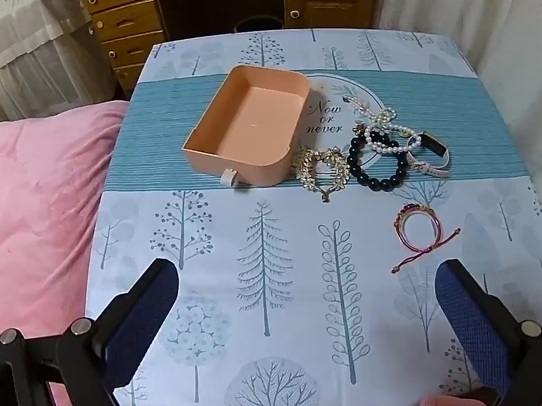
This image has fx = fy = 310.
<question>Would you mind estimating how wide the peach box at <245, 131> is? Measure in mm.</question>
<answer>around 132 mm</answer>
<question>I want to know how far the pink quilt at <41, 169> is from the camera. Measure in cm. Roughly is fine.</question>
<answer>around 54 cm</answer>
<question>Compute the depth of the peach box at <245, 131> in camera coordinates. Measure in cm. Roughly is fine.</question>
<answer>around 43 cm</answer>
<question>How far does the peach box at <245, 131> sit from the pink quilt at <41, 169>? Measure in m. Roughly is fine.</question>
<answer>around 0.56 m</answer>
